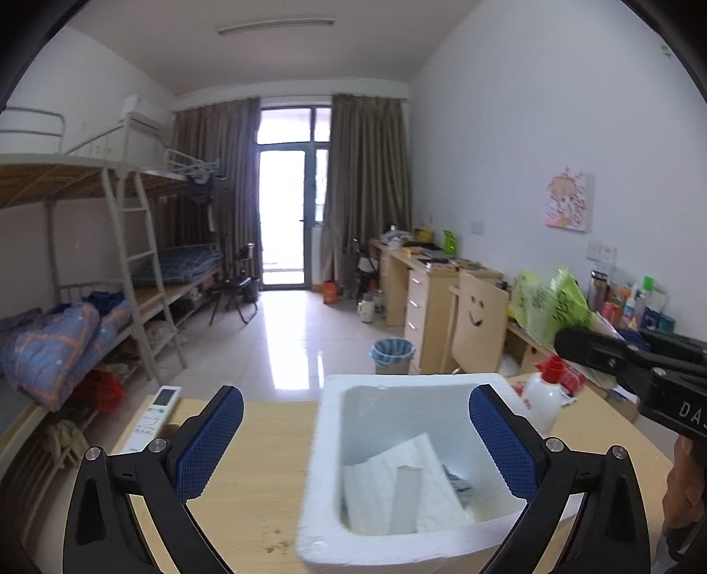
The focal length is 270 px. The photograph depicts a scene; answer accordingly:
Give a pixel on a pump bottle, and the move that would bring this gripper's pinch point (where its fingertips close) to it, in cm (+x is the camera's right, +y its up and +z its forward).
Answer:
(546, 398), offset (21.7, -6.8, 11.1)

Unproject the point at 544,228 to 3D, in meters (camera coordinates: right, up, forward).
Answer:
(1.053, 0.441, 1.210)

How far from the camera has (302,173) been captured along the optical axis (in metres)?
3.29

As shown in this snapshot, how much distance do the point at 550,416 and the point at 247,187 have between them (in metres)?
3.67

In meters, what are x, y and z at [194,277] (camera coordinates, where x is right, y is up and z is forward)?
(-1.720, 0.325, 2.537)

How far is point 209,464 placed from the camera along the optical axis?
0.240 ft

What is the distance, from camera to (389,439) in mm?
248

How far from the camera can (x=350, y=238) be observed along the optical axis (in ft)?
11.19

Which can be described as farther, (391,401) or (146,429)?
(146,429)

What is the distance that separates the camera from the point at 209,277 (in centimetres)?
296.4

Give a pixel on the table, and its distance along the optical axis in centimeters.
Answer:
[261,446], 34.1 centimeters

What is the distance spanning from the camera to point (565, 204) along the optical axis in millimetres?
1013

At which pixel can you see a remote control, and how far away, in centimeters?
[153, 417], 32.5 centimeters

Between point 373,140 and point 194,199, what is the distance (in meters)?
2.33

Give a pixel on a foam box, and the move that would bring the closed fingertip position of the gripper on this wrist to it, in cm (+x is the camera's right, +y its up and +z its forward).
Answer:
(329,464), offset (-1.6, -6.3, 1.9)

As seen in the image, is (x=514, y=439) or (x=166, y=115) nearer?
(x=514, y=439)

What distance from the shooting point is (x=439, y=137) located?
2.35 meters

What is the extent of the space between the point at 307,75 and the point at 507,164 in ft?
9.83

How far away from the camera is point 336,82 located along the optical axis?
109.51 inches

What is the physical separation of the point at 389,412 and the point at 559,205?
1.46 metres

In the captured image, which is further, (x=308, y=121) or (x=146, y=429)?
(x=308, y=121)
